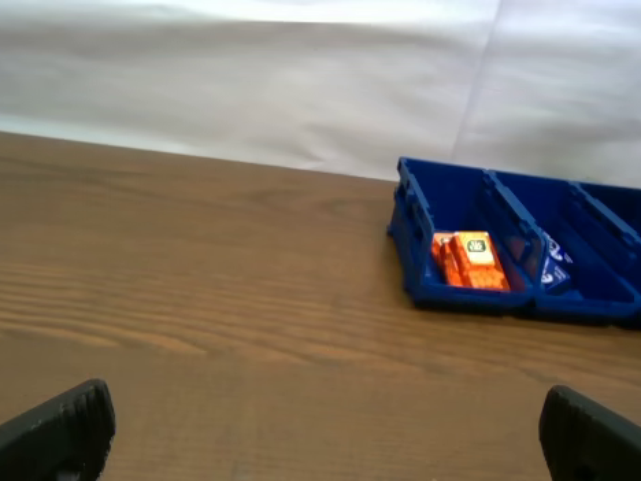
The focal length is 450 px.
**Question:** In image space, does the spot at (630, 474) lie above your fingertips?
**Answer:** No.

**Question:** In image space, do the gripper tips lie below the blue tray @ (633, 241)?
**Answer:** Yes.

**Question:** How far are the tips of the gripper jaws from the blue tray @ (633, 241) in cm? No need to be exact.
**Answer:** 41 cm in a straight line.

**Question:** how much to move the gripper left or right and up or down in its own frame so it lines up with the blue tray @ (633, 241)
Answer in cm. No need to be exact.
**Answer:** Move 26 cm to the right and 9 cm down.

